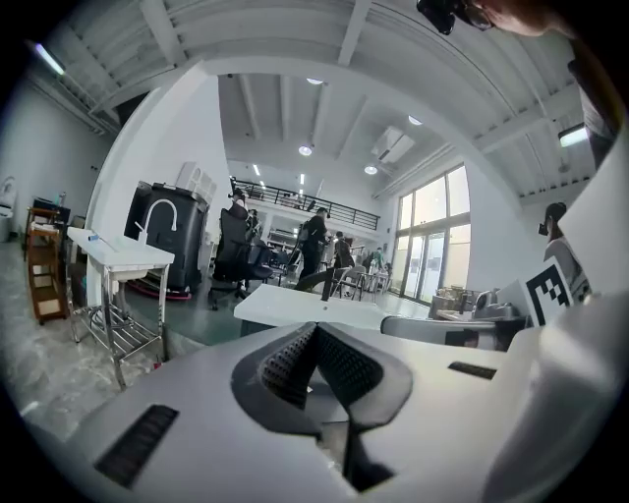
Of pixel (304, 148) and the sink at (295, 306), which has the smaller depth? The sink at (295, 306)
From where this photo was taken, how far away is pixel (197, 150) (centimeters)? 207.1 cm
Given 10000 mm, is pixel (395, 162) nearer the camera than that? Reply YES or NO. YES
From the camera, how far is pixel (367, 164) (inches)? 230.6 in
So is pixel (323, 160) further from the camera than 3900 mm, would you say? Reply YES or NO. YES
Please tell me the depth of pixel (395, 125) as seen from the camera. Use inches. 147.8 in
